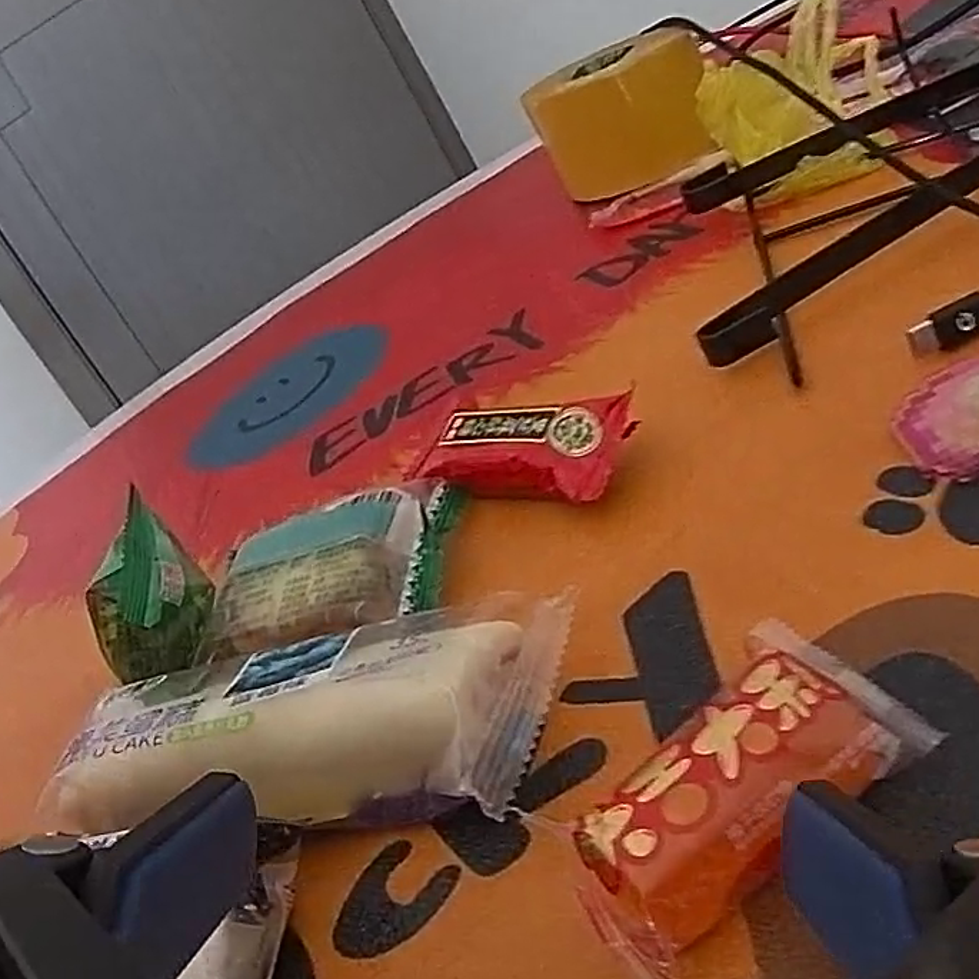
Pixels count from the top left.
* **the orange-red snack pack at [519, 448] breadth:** 0.9in
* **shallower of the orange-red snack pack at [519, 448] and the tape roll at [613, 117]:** the orange-red snack pack
